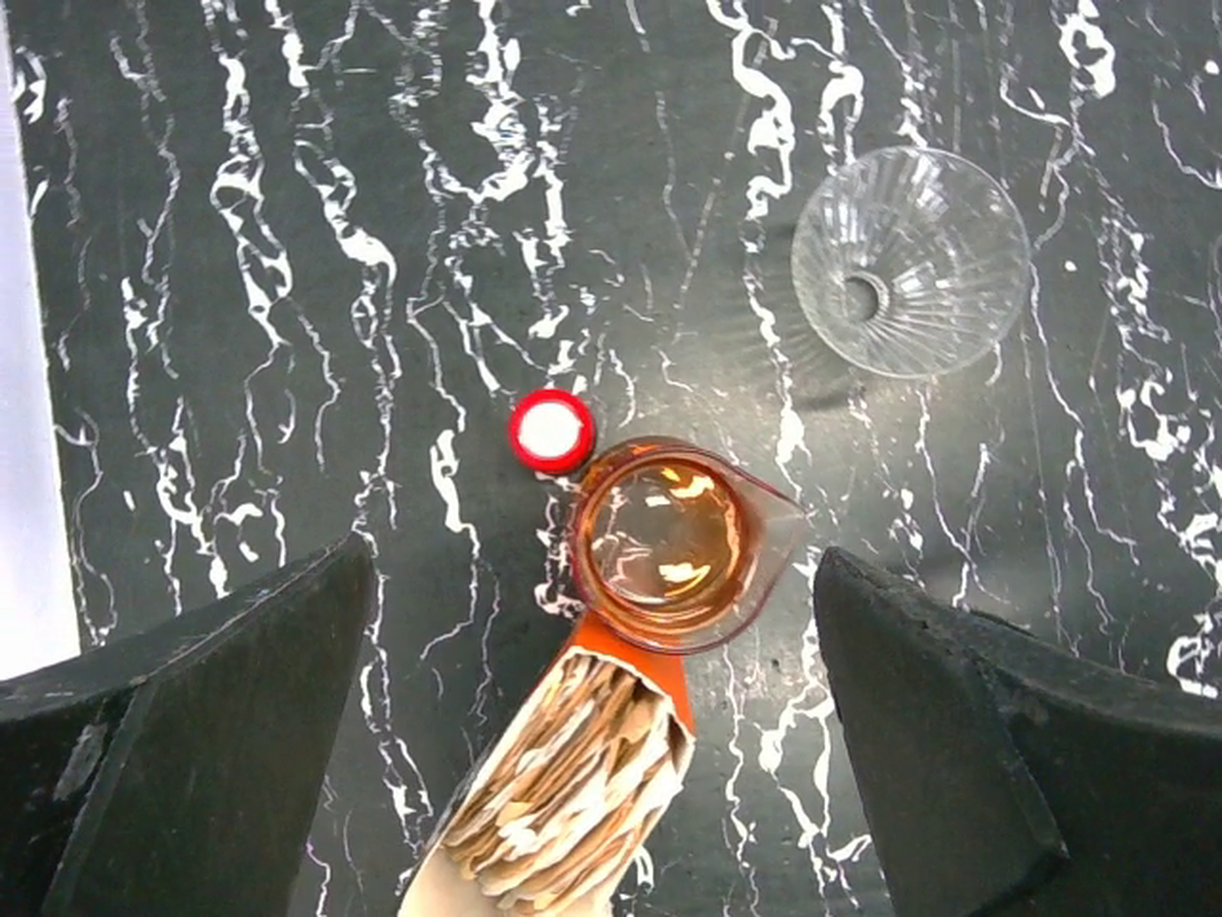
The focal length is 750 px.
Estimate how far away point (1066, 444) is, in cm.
38.2
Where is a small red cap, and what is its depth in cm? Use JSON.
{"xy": [554, 421], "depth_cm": 31.2}
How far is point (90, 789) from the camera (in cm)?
6.8
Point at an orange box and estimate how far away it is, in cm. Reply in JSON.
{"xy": [566, 845], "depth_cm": 26.0}
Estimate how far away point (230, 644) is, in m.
0.093
